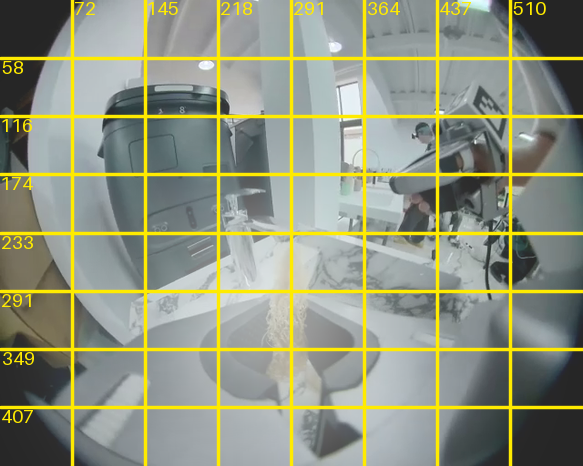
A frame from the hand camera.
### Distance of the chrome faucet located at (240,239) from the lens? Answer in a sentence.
I'd say 8.1in.

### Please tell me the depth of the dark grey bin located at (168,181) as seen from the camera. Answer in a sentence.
Its depth is about 14.3in.

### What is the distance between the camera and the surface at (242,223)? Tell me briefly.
Estimated at 8.0in.

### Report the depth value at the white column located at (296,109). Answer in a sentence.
The depth is 14.7in.

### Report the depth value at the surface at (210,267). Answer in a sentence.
I'd say 9.8in.

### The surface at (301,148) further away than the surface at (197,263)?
No.

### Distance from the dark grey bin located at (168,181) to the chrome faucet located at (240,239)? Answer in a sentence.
It comes to 16.1in.

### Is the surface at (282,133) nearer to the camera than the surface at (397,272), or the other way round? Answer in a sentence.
That's the surface at (397,272).

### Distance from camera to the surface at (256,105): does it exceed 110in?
Yes.

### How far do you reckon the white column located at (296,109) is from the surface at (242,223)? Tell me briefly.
17.5in or so.

